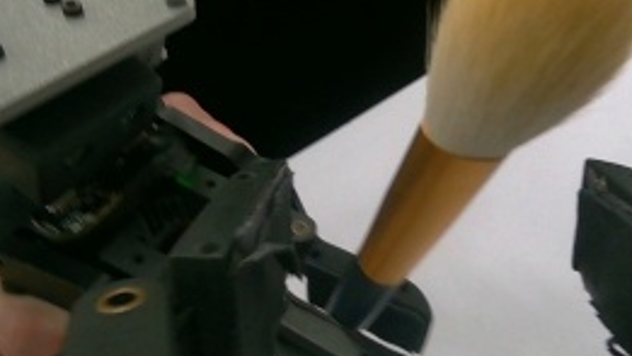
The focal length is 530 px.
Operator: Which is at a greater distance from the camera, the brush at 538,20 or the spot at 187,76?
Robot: the spot at 187,76
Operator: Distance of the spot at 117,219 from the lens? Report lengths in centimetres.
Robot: about 16.4 cm
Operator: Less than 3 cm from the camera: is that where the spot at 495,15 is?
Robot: no
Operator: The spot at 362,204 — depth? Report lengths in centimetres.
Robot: about 40.8 cm
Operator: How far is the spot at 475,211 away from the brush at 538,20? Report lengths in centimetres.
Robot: about 29.5 cm
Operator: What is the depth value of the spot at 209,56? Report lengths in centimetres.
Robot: about 108.9 cm
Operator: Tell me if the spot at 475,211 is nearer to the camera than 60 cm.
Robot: yes
